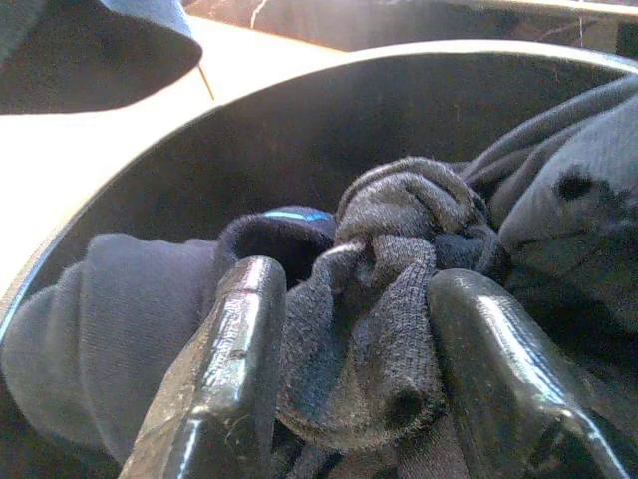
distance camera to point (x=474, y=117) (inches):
9
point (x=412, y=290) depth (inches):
4
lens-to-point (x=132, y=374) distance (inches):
4
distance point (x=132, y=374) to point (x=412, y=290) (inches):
3
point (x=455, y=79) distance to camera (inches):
8
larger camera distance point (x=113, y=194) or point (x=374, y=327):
point (x=113, y=194)
